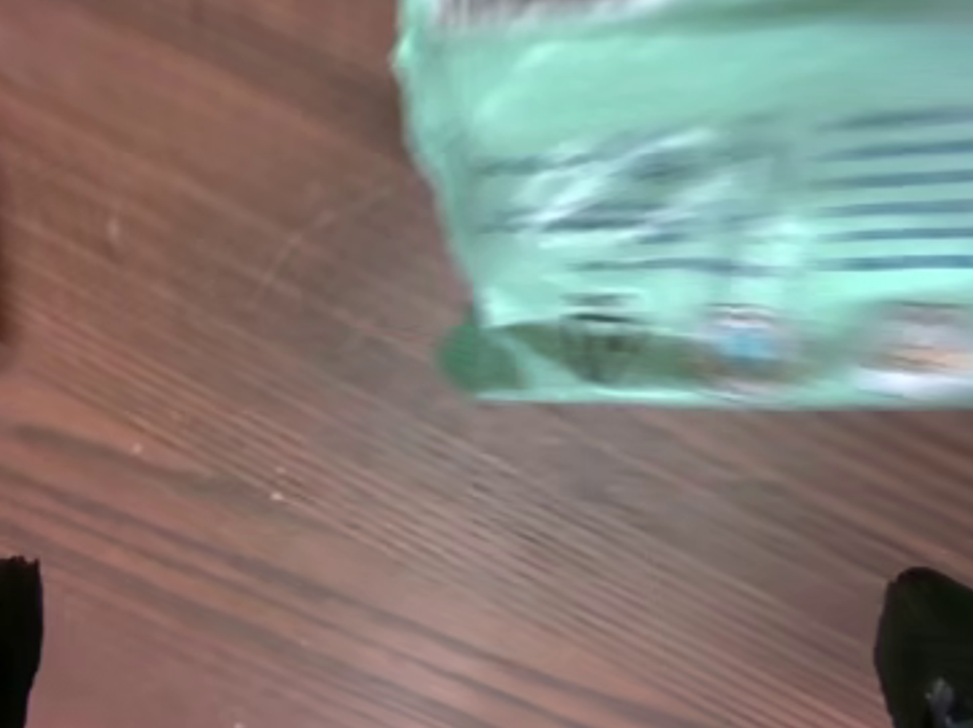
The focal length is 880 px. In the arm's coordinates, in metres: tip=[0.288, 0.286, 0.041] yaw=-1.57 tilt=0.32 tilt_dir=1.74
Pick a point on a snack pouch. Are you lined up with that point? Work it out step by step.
Snack pouch: pixel (893, 157)
Going straight down, the gripper lands at: (564, 378)
Gap right in the image ≈ 0.039 m
Gap up in the image ≈ 0.040 m
Image right, in the arm's axes = (cos(yaw), sin(yaw)) = (cos(-1.57), sin(-1.57)) = (0.001, -1.000)
Image up, in the arm's axes = (-sin(yaw), cos(yaw)) = (1.000, 0.001)
Move = gap right × image right + gap up × image up = 0.039 × (0.001, -1.000) + 0.040 × (1.000, 0.001) = (0.040, -0.039) m
New position = tip + move = (0.288, 0.286) + (0.040, -0.039) = (0.328, 0.247) m
Length of the move = √(0.040² + (-0.039)²) = 0.056 m
Lined up (within 0.02 m)? 0.056 ≥ 0.02, so no
